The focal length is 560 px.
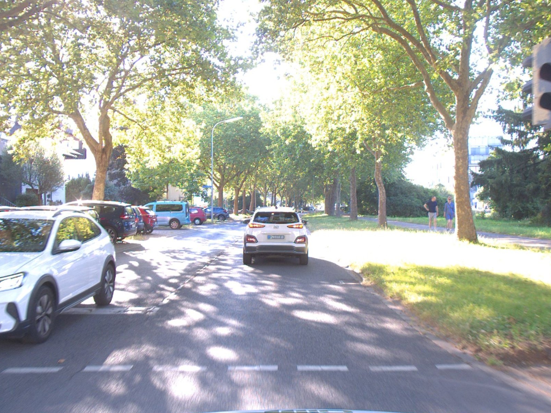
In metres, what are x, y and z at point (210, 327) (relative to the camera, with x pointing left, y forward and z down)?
(0.84, 7.17, 1.48)

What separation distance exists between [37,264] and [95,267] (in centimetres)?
183

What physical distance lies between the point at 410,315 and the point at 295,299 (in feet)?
6.99

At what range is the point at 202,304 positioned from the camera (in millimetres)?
9017

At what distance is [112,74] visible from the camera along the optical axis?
868 inches

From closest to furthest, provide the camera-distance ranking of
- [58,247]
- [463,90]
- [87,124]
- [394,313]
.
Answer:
[58,247], [394,313], [463,90], [87,124]

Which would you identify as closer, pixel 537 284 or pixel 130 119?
pixel 537 284

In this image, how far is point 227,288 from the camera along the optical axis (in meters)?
10.7

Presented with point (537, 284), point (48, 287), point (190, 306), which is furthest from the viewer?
point (537, 284)

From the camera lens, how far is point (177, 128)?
28921mm

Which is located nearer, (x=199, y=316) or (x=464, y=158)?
(x=199, y=316)

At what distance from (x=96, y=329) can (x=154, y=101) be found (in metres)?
20.1

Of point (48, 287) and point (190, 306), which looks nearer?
point (48, 287)

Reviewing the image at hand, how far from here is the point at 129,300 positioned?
31.2 ft

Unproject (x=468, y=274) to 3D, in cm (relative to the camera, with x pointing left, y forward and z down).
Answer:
(-379, 1089, 127)

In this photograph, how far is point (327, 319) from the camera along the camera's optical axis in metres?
7.74

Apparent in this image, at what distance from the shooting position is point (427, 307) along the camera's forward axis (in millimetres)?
7967

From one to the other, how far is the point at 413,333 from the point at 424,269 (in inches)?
207

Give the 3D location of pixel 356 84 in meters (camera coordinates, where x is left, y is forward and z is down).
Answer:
(-3.77, 25.65, -5.37)

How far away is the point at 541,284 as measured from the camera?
9378 millimetres

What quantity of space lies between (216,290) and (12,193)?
33221mm

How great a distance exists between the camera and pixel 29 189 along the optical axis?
41.3 metres

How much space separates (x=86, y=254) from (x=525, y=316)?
5922mm
